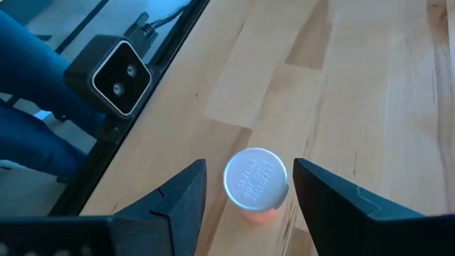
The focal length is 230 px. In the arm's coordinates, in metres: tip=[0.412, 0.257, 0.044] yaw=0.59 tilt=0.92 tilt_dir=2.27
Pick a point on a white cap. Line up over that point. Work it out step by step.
White cap: at (254, 178)
Going straight down, the gripper lands at: (254, 167)
Gap right in the image ~ 0.001 m
Gap up in the image ~ -0.010 m
Image right, in the arm's axes = (cos(yaw), sin(yaw)) = (cos(0.59), sin(0.59)) = (0.831, 0.556)
Image up, in the arm's axes = (-sin(yaw), cos(yaw)) = (-0.556, 0.831)
Move = gap right * image right + gap up * image up = 0.001 * (0.831, 0.556) + (-0.010) * (-0.556, 0.831) = (0.006, -0.008) m
New position = tip + move = (0.412, 0.257) + (0.006, -0.008) = (0.418, 0.249) m
Length of the move = sqrt(0.006**2 + (-0.008)**2) = 0.010 m
Lined up to begin with (within 0.02 m)? 0.010 < 0.02, so yes
